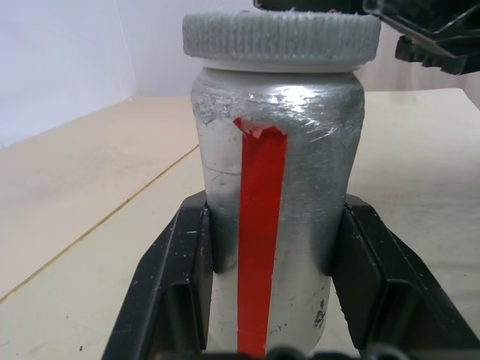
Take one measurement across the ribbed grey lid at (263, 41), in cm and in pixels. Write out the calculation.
Actual size ≈ 4.1 cm
Endpoints: (183, 39), (377, 44)
Apparent size = √((377 − 183)² + (44 − 39)²) = 194 px
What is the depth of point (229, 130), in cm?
6.4
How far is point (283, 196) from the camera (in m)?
0.07
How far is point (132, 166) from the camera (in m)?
0.39
